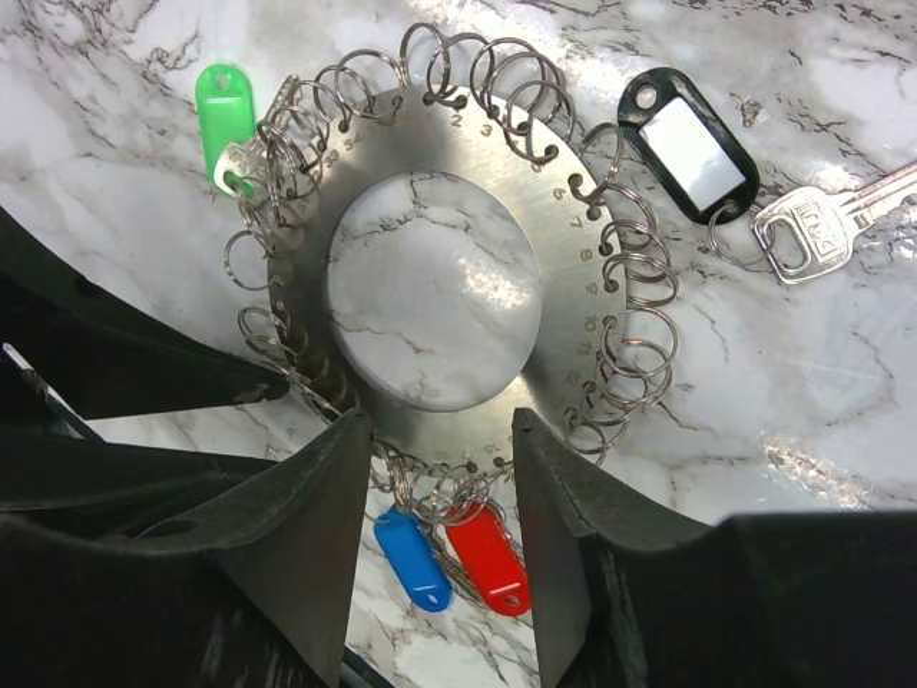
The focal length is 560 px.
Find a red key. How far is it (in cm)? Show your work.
Location: (482, 545)
Edges: (470, 521), (520, 614)
Span in the image = √((520 - 470)² + (614 - 521)²) = 106 px
Physical span ≈ 4.3 cm
Depth = focal length · physical span / span in the image = 560 · 4.3 / 106 = 22.7 cm
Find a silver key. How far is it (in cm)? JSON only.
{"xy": [826, 222], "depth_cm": 15.0}
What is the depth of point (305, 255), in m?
0.22
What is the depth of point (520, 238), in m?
0.19
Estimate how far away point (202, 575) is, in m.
0.06
